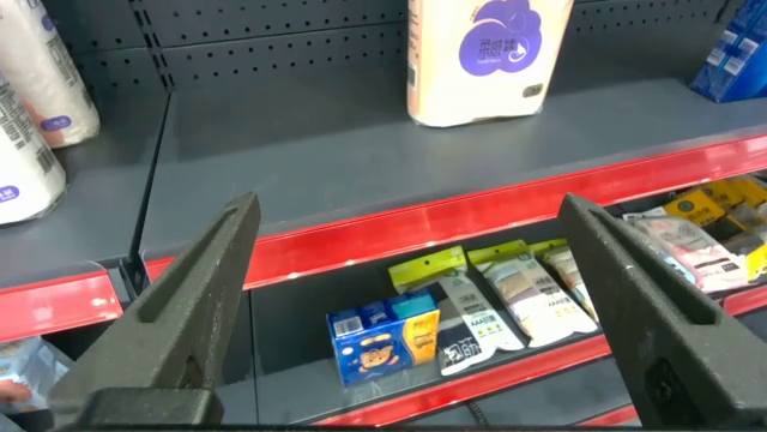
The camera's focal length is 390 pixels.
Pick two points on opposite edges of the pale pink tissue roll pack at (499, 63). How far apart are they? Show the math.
True span ≈ 15.5 cm
Endpoints: (409, 63), (555, 63)
Span in pixels = 555 − 409 = 146 px
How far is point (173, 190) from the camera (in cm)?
36.1
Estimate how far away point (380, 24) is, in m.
0.534
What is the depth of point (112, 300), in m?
0.307
